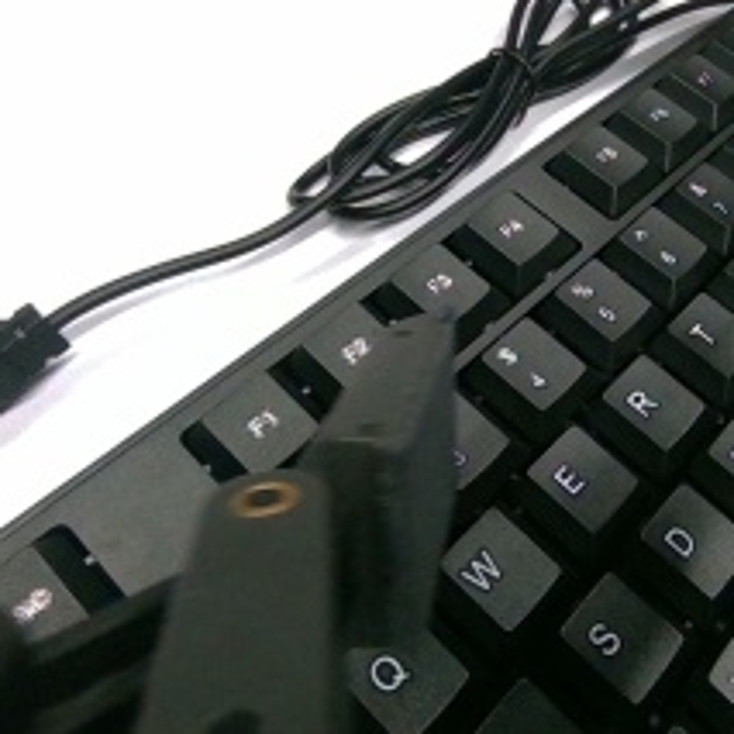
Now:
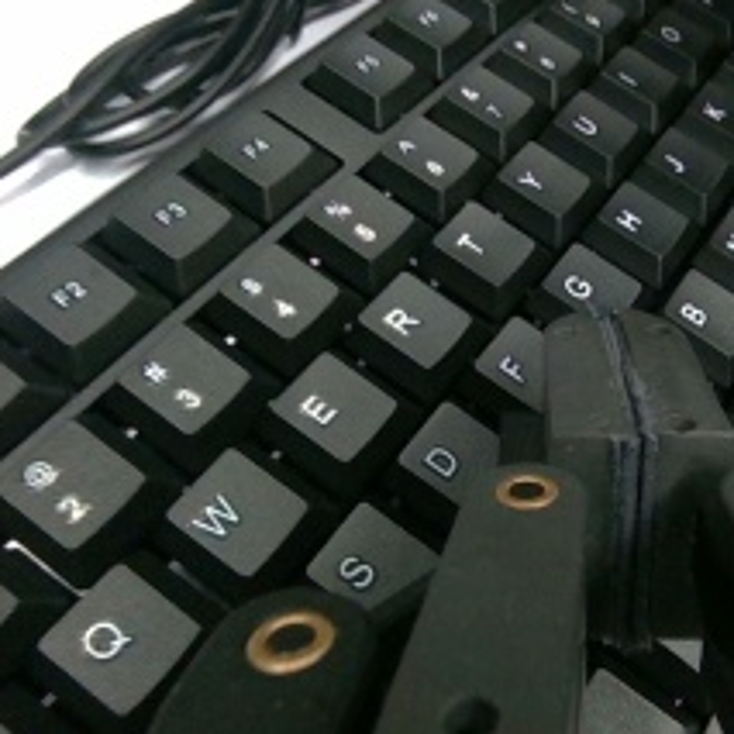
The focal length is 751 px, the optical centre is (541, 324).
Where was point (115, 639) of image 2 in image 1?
[396, 674]
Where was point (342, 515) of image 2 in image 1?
[591, 582]
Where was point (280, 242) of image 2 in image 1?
[531, 317]
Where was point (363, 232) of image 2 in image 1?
[605, 314]
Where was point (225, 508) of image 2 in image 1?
[489, 563]
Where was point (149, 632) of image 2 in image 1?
[426, 671]
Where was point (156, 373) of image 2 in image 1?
hidden
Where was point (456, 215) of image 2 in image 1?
[688, 304]
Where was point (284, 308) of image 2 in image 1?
[537, 379]
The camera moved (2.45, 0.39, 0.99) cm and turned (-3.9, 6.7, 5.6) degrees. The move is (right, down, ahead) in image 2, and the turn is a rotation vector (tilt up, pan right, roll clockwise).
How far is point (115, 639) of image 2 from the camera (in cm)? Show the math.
Same point in image 1: (396, 674)
Lens distortion: small
Corrected for the turn = (396, 674) rotated by (3.9, -6.7, -5.6) degrees = (341, 639)
Shift in x = 341 - 115 = 226 px
Pixels from centre = 341 - 541 = -200 px
Depth = (focal length × move right - pixels from centre × move ahead) / shift = (751 × 2.45 - (-200) × 0.99) / 226 = (1839.95 - (-198)) / 226 = 2037.95 / 226 = 9.0 cm
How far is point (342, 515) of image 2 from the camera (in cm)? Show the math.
Same point in image 1: (591, 582)
Lens distortion: small
Corrected for the turn = (591, 582) rotated by (3.9, -6.7, -5.6) degrees = (525, 524)
Shift in x = 525 - 342 = 183 px
Pixels from centre = 525 - 541 = -16 px
Depth = (focal length × move right - pixels from centre × move ahead) / shift = (751 × 2.45 - (-16) × 0.99) / 183 = (1839.95 - (-15.84)) / 183 = 1855.79 / 183 = 10.1 cm
